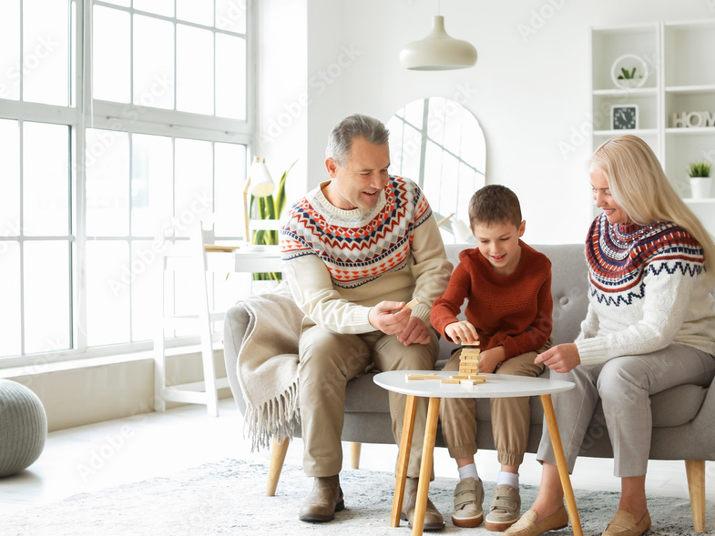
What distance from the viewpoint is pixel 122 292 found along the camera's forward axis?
4.76 metres

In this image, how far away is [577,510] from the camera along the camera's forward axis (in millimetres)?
2495

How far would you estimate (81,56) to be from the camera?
4.46 metres

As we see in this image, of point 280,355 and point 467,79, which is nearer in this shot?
point 280,355

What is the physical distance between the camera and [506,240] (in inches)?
95.7

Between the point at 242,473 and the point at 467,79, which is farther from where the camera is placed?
the point at 467,79

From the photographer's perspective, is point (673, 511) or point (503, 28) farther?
point (503, 28)

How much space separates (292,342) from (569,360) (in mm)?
851

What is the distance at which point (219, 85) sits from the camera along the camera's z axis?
5.45 metres

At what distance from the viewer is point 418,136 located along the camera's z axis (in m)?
5.84

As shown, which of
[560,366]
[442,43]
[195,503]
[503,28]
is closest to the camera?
[560,366]

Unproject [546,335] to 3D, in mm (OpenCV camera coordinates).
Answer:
(493, 175, 2520)

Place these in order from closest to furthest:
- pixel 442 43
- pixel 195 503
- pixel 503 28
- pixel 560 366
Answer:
pixel 560 366
pixel 195 503
pixel 442 43
pixel 503 28

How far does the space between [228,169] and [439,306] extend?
3.26 m

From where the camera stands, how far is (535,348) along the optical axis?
98.7 inches

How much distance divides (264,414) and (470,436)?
593 mm

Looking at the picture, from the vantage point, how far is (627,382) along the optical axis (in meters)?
2.29

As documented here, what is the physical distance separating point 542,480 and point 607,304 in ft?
1.60

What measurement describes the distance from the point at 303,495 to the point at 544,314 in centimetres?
89

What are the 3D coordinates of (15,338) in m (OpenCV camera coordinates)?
(-1.47, 0.31, 4.17)

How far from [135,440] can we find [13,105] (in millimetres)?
1516

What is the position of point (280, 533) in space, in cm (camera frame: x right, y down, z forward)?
(-19, 66, 240)

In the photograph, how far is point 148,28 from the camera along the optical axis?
4941mm
